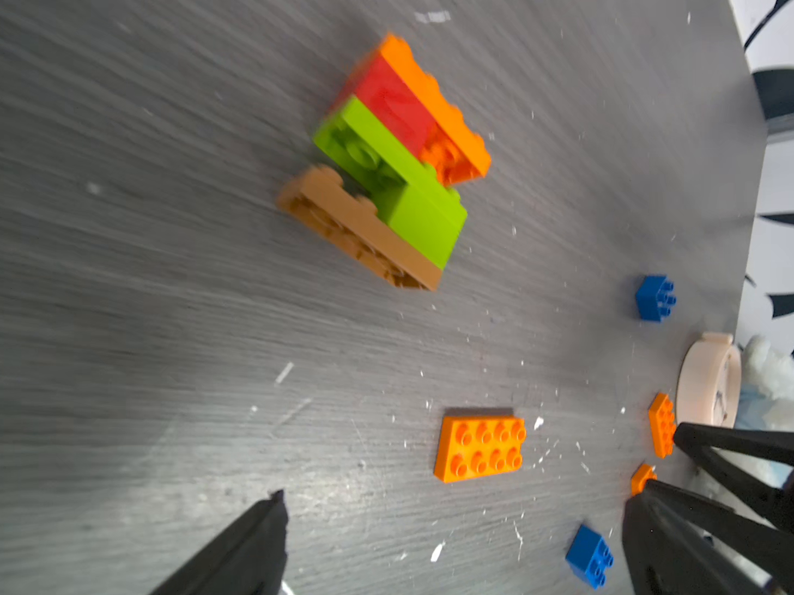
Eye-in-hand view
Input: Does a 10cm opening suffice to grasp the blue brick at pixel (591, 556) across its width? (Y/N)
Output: Y
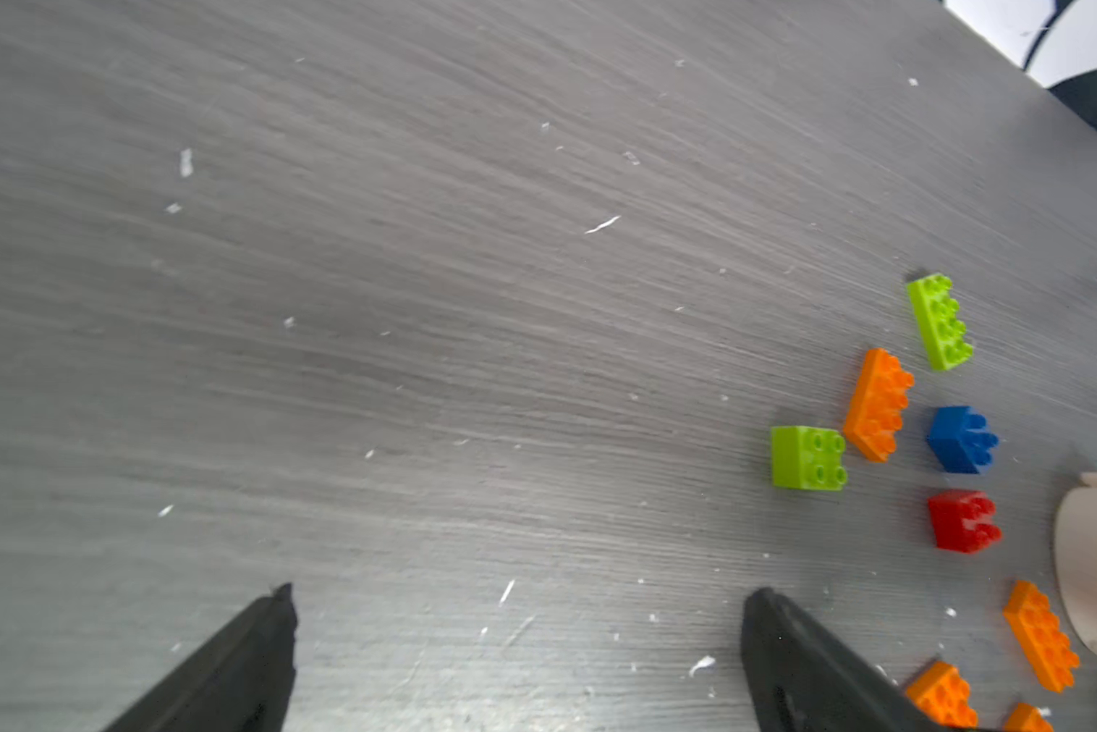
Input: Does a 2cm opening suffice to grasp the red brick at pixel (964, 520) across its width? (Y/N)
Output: N
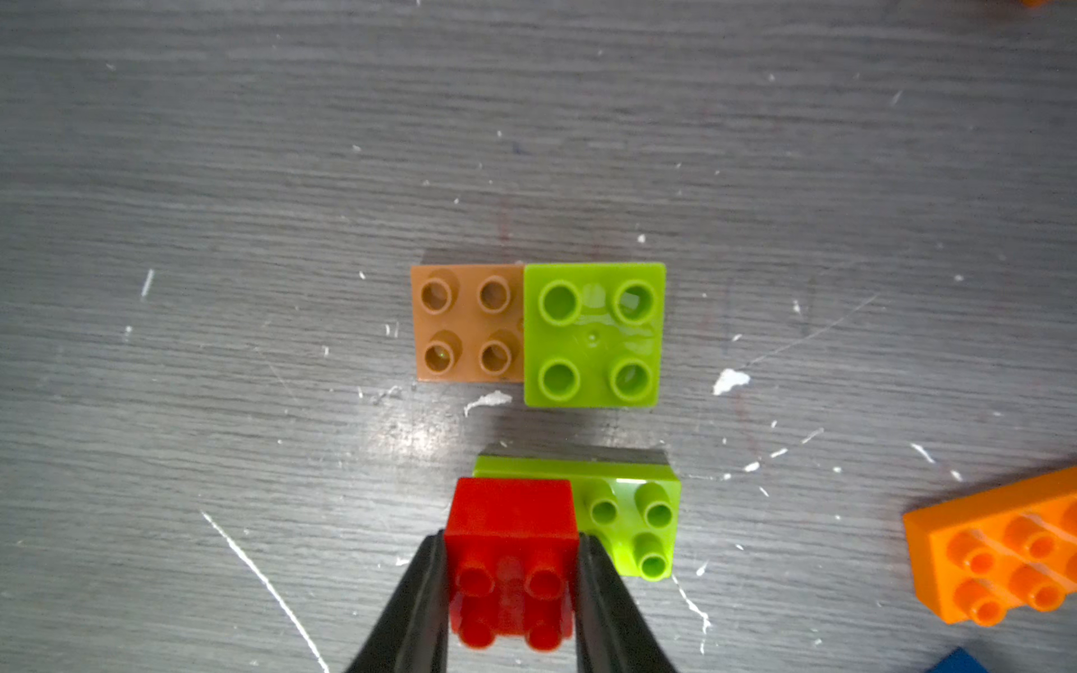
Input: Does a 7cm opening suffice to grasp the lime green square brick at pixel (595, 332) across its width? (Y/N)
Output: Y
